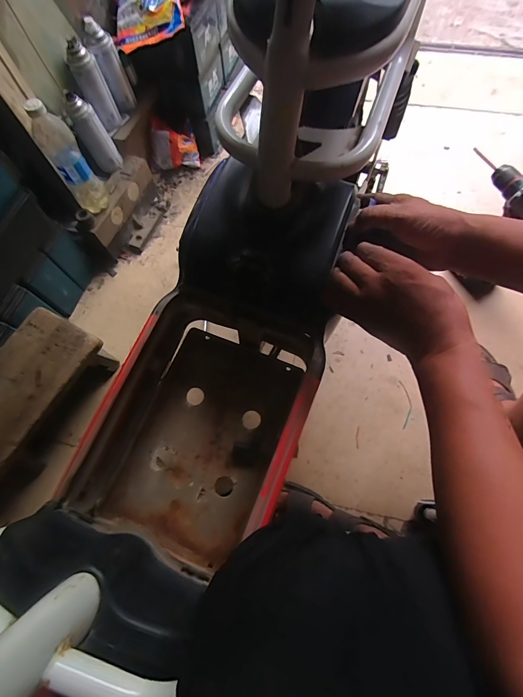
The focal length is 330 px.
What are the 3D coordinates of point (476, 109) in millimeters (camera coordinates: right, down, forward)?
(688, -768, 1058)

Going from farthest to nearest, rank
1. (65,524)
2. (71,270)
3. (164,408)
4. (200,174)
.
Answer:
(200,174) > (71,270) > (164,408) > (65,524)

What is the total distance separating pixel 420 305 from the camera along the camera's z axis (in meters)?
0.310

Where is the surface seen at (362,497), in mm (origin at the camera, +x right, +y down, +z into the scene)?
(198, 292, 648)

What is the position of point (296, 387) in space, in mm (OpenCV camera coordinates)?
(58, 65, 545)

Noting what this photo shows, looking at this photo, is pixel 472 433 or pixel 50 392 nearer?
pixel 472 433

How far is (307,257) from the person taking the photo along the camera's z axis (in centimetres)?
40.1

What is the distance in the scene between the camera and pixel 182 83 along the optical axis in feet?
2.749

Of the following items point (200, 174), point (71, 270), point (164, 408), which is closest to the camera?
point (164, 408)

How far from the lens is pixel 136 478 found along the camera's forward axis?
52.0 cm

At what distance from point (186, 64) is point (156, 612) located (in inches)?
41.58

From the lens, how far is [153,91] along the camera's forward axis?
0.853 meters

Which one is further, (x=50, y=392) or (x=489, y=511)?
(x=50, y=392)

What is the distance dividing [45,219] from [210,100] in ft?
1.841

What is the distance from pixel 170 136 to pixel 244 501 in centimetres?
93.9

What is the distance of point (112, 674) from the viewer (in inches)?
9.20

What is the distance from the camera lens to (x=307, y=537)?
0.258 m

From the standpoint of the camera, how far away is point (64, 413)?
72.3 centimetres

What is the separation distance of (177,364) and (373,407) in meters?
0.420

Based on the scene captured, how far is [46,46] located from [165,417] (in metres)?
0.756

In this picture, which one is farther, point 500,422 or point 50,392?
point 50,392

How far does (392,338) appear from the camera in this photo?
34.6cm

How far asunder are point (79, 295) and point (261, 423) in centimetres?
61.1
